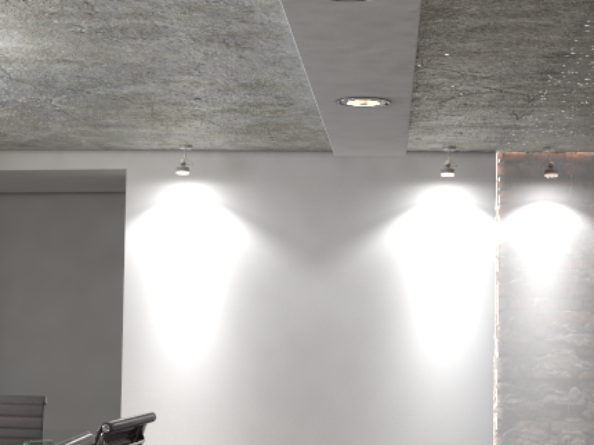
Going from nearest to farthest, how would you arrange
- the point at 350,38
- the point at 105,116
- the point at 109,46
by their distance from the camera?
the point at 350,38, the point at 109,46, the point at 105,116

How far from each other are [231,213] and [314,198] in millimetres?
498

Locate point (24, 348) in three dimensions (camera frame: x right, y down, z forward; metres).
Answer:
(-1.94, 0.90, 8.65)

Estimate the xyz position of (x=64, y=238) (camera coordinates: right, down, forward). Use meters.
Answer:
(-1.65, 0.11, 8.69)

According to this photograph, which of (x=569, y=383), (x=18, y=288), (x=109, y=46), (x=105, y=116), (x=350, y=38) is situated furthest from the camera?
(x=18, y=288)

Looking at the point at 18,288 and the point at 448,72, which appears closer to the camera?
the point at 448,72

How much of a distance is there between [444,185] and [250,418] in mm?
1763

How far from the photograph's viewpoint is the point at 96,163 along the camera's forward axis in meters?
7.32

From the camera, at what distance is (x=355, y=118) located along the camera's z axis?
5.12 metres

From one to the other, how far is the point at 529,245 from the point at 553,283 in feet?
2.65

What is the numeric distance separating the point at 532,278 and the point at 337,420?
2.22 metres

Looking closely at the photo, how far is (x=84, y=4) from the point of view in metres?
3.84

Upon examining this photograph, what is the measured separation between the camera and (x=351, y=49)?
3.79 m

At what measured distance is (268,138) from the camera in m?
6.75

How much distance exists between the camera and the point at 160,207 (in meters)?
7.26

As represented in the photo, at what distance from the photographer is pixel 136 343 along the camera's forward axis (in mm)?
7214

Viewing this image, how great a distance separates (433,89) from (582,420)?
1.83 meters

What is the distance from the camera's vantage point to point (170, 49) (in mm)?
4475

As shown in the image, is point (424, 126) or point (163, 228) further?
point (163, 228)

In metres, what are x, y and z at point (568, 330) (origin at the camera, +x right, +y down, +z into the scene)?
(0.92, 0.37, 4.14)

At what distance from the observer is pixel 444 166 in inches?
282

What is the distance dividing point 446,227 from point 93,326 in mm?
2842

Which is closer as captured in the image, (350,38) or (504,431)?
(350,38)
